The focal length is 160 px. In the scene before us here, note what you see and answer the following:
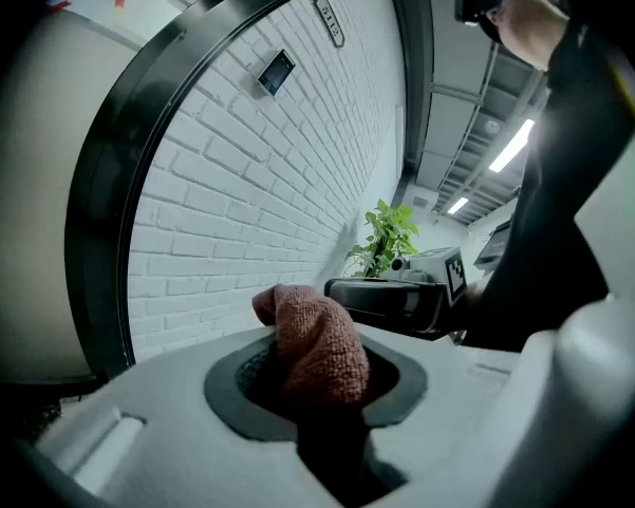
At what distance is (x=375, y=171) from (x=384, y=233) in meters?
0.653

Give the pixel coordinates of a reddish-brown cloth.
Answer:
(313, 340)

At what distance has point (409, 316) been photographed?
5.66 inches

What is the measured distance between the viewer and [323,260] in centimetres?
119.7

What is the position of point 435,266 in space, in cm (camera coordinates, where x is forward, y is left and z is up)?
(16.4, -14.0, -1.6)

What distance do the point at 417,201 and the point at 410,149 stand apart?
142.3 cm

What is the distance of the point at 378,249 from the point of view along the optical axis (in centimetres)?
146.5

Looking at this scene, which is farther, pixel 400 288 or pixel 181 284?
pixel 181 284

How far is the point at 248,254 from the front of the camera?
54.6 cm

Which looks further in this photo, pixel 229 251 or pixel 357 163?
pixel 357 163

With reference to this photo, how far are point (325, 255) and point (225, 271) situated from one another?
79.6 centimetres

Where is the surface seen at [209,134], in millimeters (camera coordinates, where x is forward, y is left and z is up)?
(273, 251, 277)

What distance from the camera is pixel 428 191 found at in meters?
3.327

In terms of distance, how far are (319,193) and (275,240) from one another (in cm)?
34.5

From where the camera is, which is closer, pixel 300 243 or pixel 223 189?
pixel 223 189

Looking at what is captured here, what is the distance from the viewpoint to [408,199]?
141.42 inches

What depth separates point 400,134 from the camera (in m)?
1.677

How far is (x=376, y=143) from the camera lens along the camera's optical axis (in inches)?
47.10
